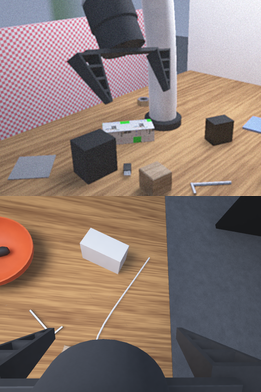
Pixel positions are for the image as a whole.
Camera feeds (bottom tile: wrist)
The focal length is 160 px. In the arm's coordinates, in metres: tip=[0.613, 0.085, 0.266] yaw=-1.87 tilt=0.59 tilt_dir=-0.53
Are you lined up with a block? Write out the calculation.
Block: pixel (104, 250)
Going straight down, the gripper lands at: (107, 344)
Offset right in the picture ~ -0.018 m
Offset up in the picture ~ 0.182 m
Picture right, in the arm's axes = (cos(yaw), sin(yaw)) = (cos(-1.87), sin(-1.87)) = (-0.295, -0.956)
Picture up, in the arm's axes = (-sin(yaw), cos(yaw)) = (0.956, -0.295)
Move = offset right * picture right + offset up * picture up = -0.018 * (-0.295, -0.956) + 0.182 * (0.956, -0.295) = (0.179, -0.036) m
Goal = tip + move = (0.613, 0.085) + (0.179, -0.036) = (0.792, 0.049) m
Length of the move = sqrt(0.179**2 + (-0.036)**2) = 0.183 m
Lined up (within 0.02 m)? 0.183 >= 0.02, so no
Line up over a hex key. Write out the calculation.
Hex key: pixel (42, 323)
Going straight down, the gripper lands at: (107, 344)
Offset right in the picture ~ -0.128 m
Offset up in the picture ~ 0.037 m
Picture right, in the arm's axes = (cos(yaw), sin(yaw)) = (cos(-1.87), sin(-1.87)) = (-0.295, -0.956)
Picture up, in the arm's axes = (-sin(yaw), cos(yaw)) = (0.956, -0.295)
Move = offset right * picture right + offset up * picture up = -0.128 * (-0.295, -0.956) + 0.037 * (0.956, -0.295) = (0.073, 0.111) m
Goal = tip + move = (0.613, 0.085) + (0.073, 0.111) = (0.686, 0.196) m
Length of the move = sqrt(0.073**2 + 0.111**2) = 0.133 m
Lined up before the move (within 0.02 m)? 0.133 >= 0.02, so no
